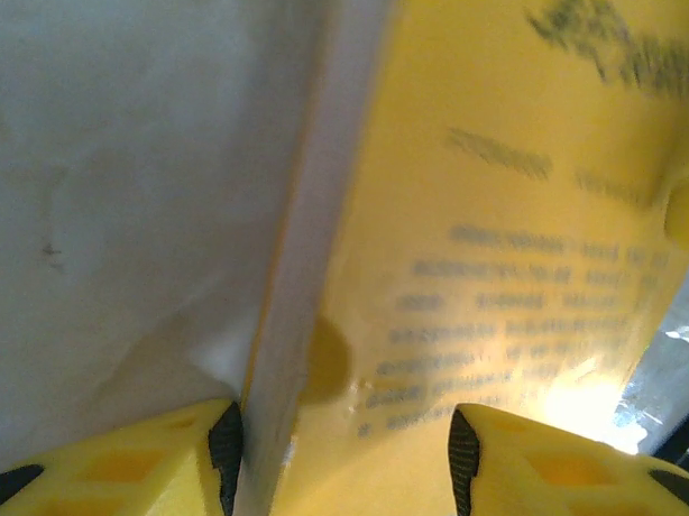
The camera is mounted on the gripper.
How far from the camera would you say the spot at pixel (622, 351) is?
Answer: 17.7cm
Depth reading at the spot at pixel (195, 205)?
Answer: 7.4cm
I'd like to know which is nearer the camera: the spot at pixel (552, 139) or the spot at pixel (400, 29).
Answer: The spot at pixel (400, 29)
What is the true 3D distance from the spot at pixel (25, 449) to the spot at pixel (622, 351)?
Answer: 19.6cm
Would the spot at pixel (392, 429) be farther from the viewpoint than the spot at pixel (25, 449)?
Answer: Yes
Camera distance of the spot at pixel (644, 395)?
Answer: 22.4cm
